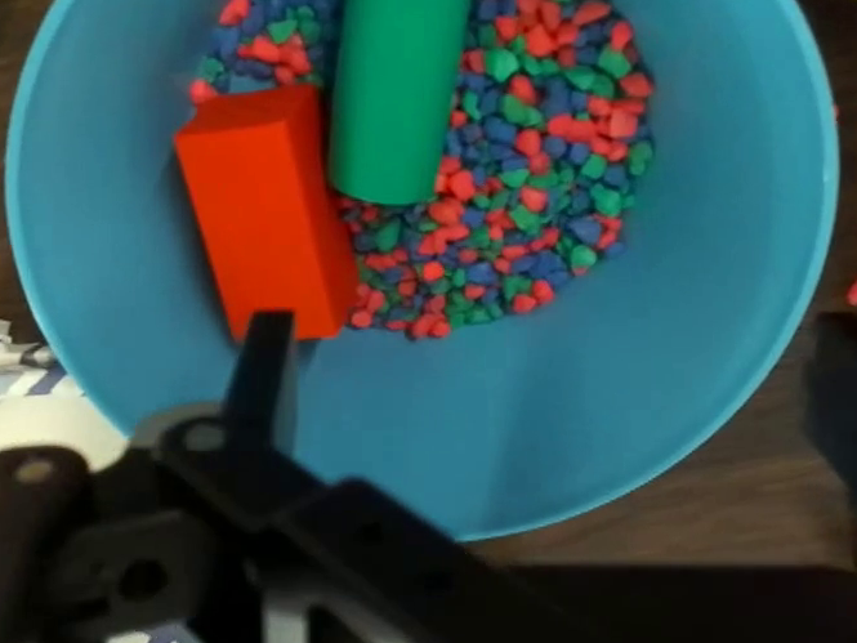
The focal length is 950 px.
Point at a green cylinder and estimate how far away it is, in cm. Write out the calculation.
Pixel: (401, 74)
Edges: (338, 55), (457, 81)
Size in pixels = sqrt((457 - 338)^2 + (81 - 55)^2) = 122 px
True size: about 2.9 cm
Depth = focal length * true size / size in pixels = 950 * 2.9 / 122 = 22.6 cm
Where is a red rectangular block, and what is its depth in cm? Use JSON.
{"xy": [266, 214], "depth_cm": 22.9}
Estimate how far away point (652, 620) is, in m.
0.09
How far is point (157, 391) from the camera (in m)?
0.23
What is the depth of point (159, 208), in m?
0.25
